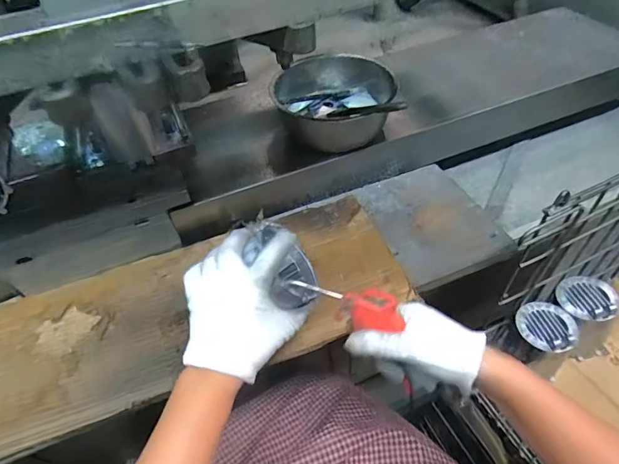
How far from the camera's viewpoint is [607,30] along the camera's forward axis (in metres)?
0.81

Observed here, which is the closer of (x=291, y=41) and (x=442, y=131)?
(x=291, y=41)

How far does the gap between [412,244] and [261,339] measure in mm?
275

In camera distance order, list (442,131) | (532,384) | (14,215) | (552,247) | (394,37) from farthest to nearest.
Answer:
(394,37), (442,131), (552,247), (14,215), (532,384)

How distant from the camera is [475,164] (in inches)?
30.66

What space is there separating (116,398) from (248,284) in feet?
0.72

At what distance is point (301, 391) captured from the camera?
658 mm

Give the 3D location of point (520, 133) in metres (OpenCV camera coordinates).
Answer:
(0.413, -0.194, 0.797)

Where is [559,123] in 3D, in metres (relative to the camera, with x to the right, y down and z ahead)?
(0.495, -0.216, 0.806)

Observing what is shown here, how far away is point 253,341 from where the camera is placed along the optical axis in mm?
382

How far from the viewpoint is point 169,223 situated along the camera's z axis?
22.14 inches

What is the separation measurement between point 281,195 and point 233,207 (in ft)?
0.26

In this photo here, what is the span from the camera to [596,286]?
0.66 meters

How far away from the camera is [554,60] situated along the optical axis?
79.0cm

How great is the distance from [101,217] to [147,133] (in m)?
0.12

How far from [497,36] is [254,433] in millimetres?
905

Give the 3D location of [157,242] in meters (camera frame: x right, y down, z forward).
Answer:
(-0.212, 0.014, 0.565)

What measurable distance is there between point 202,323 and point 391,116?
469 millimetres

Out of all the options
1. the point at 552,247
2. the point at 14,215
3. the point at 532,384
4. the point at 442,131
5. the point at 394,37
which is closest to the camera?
the point at 532,384

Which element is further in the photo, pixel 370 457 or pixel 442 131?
pixel 442 131

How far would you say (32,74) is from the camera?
31.8cm

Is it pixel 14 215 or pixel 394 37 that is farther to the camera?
pixel 394 37

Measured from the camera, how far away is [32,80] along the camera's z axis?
1.050 ft
